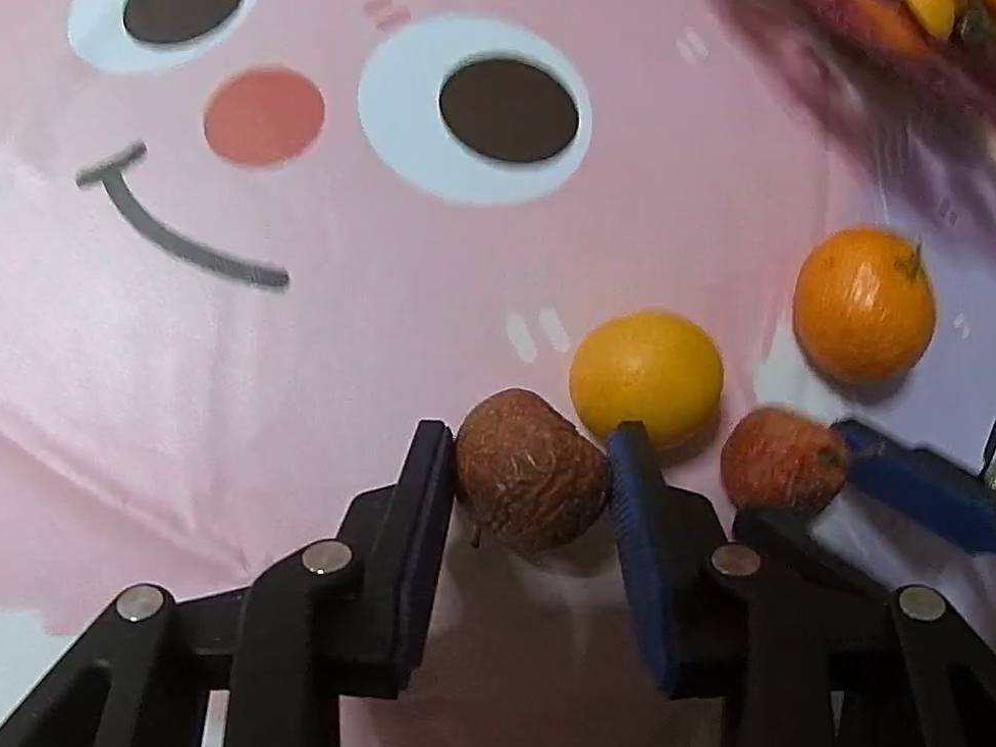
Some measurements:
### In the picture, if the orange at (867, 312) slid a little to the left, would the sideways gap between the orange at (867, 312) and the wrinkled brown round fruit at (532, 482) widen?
No

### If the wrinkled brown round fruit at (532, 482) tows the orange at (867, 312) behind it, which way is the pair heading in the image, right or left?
Left

